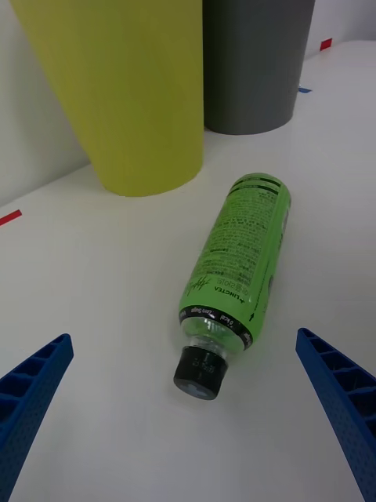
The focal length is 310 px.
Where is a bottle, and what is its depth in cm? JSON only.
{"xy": [225, 302], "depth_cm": 20.3}
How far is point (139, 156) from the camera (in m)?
0.364
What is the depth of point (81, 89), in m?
0.304
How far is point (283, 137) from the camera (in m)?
0.468
